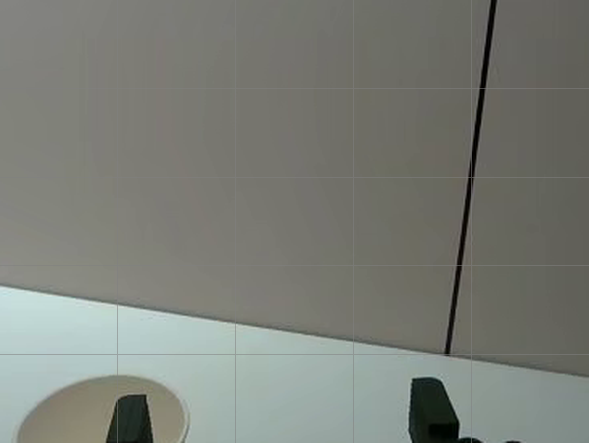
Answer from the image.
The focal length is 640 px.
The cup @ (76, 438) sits 14.1 inches from the camera.
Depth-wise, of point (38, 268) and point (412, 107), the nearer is point (412, 107).
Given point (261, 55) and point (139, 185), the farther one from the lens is point (139, 185).
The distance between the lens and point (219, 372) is 21.8 inches.
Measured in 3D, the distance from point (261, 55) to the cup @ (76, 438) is 12.5 inches.
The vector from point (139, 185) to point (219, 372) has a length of 7.4 inches.
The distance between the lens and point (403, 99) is 19.6 inches.
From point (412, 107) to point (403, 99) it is 0.4 inches.
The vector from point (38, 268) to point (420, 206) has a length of 15.9 inches.
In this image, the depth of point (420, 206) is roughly 21.0 inches.
